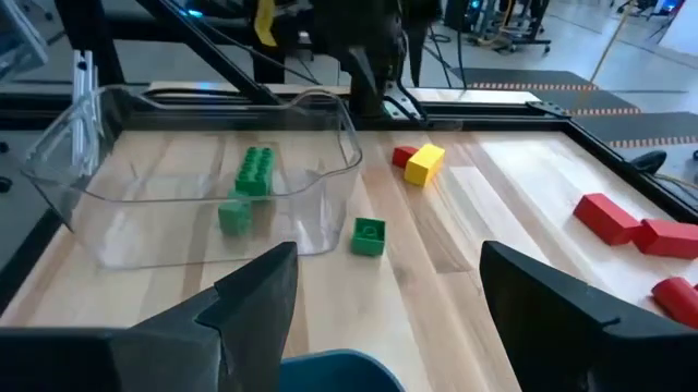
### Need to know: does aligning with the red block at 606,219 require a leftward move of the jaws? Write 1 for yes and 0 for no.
0

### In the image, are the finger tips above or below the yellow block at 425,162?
Below.

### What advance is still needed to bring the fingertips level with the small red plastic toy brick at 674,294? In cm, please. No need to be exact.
About 18 centimeters.

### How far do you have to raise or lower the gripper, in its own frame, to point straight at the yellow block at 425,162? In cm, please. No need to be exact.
6 centimeters down.

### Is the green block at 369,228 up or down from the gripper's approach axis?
Down.

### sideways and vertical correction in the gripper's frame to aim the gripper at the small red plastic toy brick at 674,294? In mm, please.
294 millimeters right, 147 millimeters down.

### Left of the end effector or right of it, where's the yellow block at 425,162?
Right.

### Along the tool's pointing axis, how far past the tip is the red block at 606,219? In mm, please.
About 278 millimeters.

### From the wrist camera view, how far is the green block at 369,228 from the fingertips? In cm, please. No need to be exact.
About 25 centimeters.

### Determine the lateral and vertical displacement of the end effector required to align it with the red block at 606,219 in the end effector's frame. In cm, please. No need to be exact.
29 centimeters right, 11 centimeters down.

